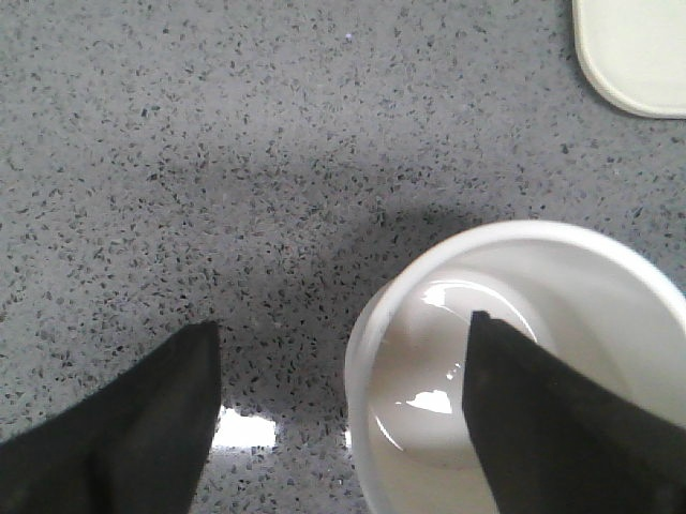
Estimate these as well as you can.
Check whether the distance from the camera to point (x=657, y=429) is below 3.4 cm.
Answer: no
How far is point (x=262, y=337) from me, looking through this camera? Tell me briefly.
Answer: The camera is separated from point (x=262, y=337) by 20.9 cm.
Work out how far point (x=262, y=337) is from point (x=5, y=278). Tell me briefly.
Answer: The distance of point (x=262, y=337) from point (x=5, y=278) is about 10.2 cm.
